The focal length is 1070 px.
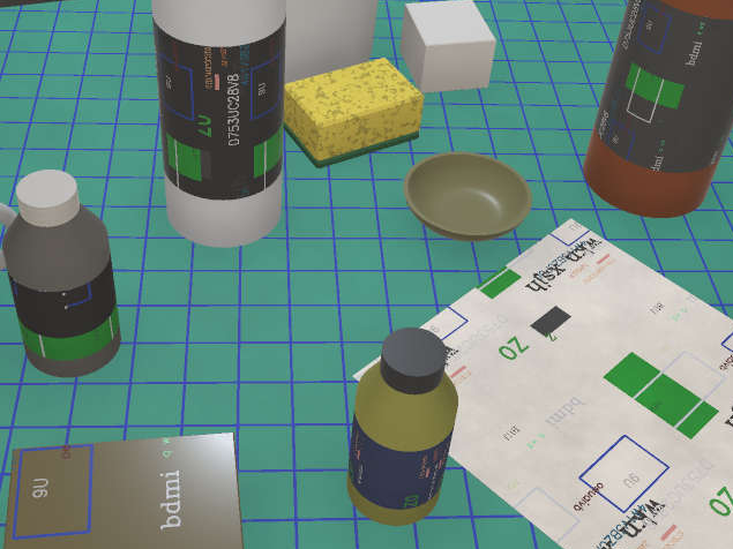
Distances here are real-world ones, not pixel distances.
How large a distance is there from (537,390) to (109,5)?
0.501m

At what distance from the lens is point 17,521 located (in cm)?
48.8

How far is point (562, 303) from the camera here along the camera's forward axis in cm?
67.4

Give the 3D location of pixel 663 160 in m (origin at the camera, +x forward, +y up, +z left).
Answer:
(0.706, 0.074, -0.194)

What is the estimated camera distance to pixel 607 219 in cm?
73.5

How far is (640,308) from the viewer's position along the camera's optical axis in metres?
0.676

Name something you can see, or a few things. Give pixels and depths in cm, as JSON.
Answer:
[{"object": "bottle", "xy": [61, 278], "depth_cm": 54.9}, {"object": "bowl", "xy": [466, 196], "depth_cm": 73.6}, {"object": "box", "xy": [447, 45], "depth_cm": 80.0}]

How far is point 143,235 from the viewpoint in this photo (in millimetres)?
690

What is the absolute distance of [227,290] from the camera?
66.1 cm

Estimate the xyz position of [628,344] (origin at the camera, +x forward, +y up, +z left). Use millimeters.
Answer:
(653, -42, -158)

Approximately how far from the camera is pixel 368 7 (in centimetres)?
80.4

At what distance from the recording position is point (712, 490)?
1.905ft

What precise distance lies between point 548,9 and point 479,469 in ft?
1.621

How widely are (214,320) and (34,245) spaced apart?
133 millimetres

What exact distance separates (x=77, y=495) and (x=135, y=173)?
0.956 ft
